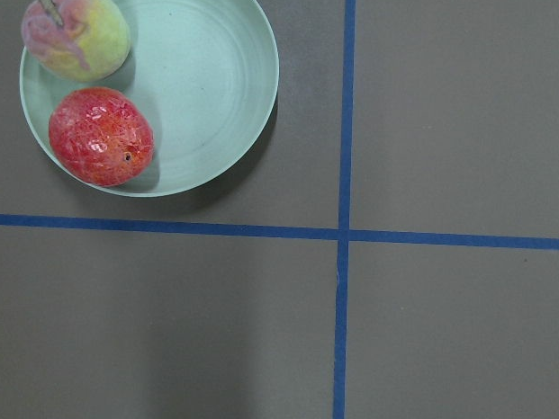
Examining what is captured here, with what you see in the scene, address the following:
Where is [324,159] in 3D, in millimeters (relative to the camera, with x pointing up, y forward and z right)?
(47, 389, 42)

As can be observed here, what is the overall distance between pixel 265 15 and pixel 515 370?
40.3cm

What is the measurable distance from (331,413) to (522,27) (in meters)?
0.409

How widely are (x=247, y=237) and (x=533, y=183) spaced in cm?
27.2

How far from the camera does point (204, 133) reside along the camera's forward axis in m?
0.386

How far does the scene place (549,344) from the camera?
373 millimetres

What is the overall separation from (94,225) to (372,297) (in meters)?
0.261

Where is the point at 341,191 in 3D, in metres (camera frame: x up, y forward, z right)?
(0.016, 0.386, 0.058)

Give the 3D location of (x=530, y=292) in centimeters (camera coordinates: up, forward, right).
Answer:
(-7.6, 37.8, 22.8)

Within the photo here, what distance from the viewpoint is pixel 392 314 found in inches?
14.72

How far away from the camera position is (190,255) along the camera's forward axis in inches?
14.86

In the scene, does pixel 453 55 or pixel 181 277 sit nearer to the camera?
pixel 181 277

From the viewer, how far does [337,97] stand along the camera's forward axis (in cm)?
39.6

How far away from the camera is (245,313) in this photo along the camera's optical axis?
372 millimetres

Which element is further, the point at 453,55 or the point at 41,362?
the point at 453,55

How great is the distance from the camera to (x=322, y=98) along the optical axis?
0.395 metres

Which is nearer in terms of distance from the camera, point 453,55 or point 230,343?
point 230,343

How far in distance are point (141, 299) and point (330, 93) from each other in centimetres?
25.9

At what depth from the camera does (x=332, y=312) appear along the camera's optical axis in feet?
1.225

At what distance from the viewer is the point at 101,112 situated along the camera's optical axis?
312mm

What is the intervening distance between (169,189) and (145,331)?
12.9cm
